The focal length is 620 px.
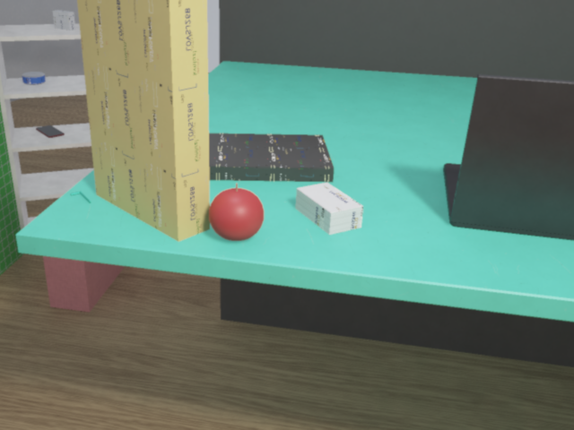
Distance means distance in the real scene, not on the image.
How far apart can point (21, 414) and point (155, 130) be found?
129.3 centimetres

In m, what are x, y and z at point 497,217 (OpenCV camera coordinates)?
(0.278, 0.003, 0.839)

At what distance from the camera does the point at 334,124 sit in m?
1.262

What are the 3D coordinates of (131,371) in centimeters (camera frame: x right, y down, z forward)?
(-47.6, 47.8, 188.4)

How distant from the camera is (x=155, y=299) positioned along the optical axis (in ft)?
7.346

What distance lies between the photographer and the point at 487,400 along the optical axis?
185.0 cm

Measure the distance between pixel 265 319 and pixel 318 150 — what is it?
1172mm

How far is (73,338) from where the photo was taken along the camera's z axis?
79.33 inches

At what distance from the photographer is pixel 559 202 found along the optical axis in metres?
0.813

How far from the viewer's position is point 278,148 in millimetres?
1050

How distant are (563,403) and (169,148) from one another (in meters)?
1.597

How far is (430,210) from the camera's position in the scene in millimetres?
904

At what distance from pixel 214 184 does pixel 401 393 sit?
1159mm

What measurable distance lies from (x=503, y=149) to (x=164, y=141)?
1.376 ft

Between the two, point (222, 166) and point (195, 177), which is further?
point (222, 166)

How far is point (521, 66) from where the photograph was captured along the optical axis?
1.650 m

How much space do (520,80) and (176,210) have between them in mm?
439

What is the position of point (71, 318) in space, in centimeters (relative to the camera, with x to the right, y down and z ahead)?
(-74.1, 35.6, 211.1)

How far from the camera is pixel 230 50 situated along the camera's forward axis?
174.5cm
